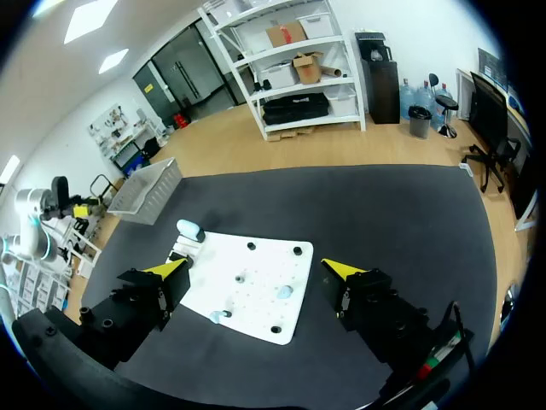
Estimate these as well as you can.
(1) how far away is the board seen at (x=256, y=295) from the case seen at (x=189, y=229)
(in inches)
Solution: 7.0 in.
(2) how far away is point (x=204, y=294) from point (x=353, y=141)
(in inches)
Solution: 68.9 in.
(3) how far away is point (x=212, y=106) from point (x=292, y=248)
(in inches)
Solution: 168.9 in.
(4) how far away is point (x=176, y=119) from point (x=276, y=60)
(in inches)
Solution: 134.1 in.
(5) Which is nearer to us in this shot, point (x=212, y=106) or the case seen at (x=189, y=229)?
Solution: The case seen at (x=189, y=229).
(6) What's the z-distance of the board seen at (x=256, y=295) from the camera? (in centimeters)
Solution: 24.5 cm.
